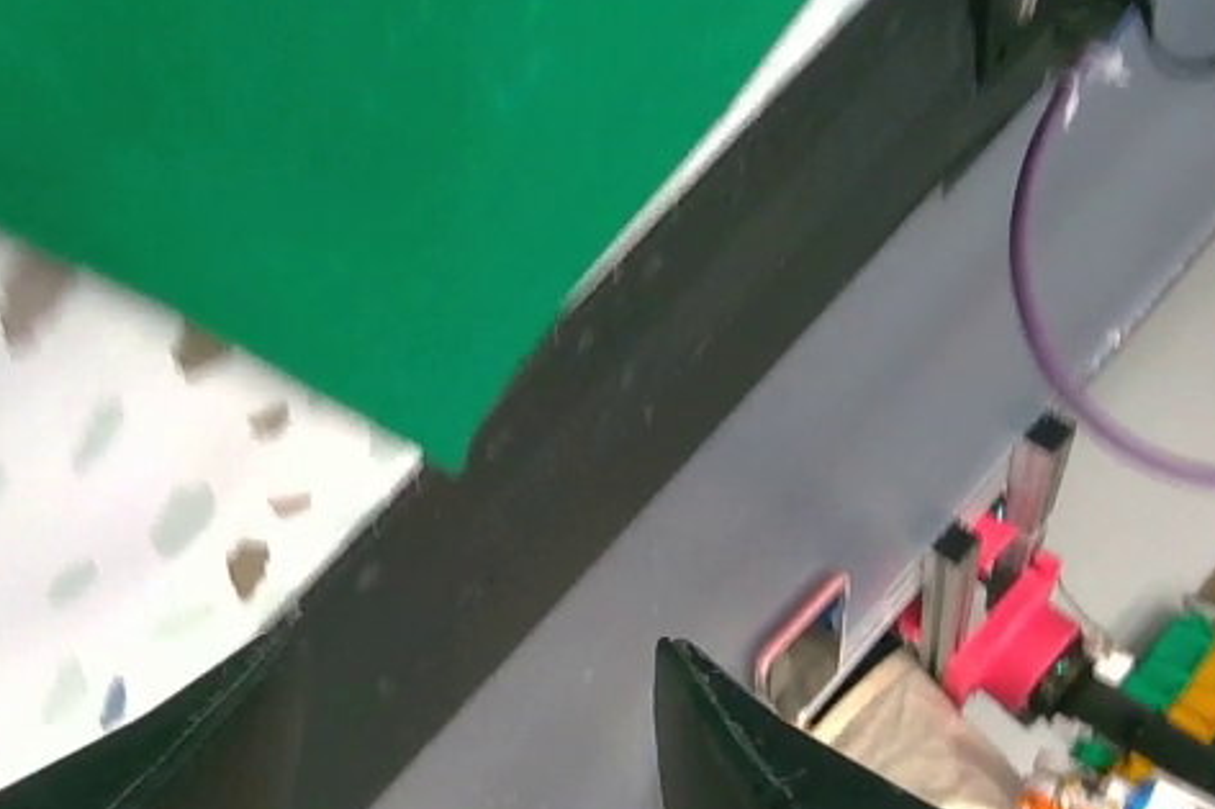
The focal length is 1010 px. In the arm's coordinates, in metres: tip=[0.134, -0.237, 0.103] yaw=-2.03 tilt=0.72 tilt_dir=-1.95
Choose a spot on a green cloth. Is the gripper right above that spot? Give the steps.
Green cloth: at (340, 106)
Spot straight below the gripper: (164, 345)
Error right in the image: about 0.046 m
Error up in the image: about 0.036 m
Image right, in the arm's axes = (cos(yaw), sin(yaw)) = (cos(-2.03), sin(-2.03)) = (-0.443, -0.896)
Image up, in the arm's axes = (-sin(yaw), cos(yaw)) = (0.896, -0.443)
Move = error right * image right + error up * image up = 0.046 * (-0.443, -0.896) + 0.036 * (0.896, -0.443) = (0.012, -0.057) m
Goal = tip + move = (0.134, -0.237) + (0.012, -0.057) = (0.146, -0.294) m
Distance to move = sqrt(0.012^2 + (-0.057)^2) = 0.058 m
Lined up (within 0.02 m)? 0.058 >= 0.02, so no
